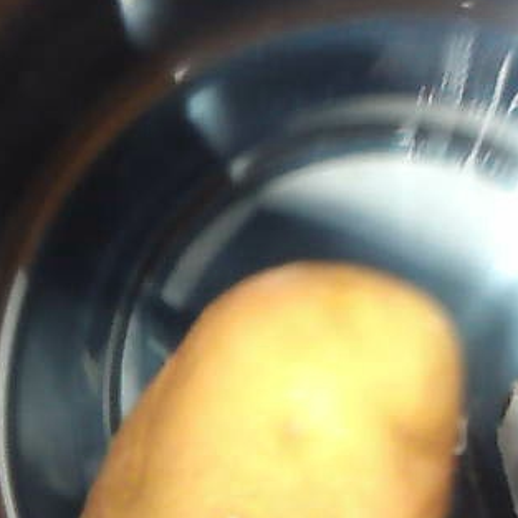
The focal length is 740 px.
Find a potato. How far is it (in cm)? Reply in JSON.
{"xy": [280, 469], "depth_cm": 11.5}
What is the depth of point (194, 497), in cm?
11.7
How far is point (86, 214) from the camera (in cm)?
18.8
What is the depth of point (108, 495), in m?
0.129
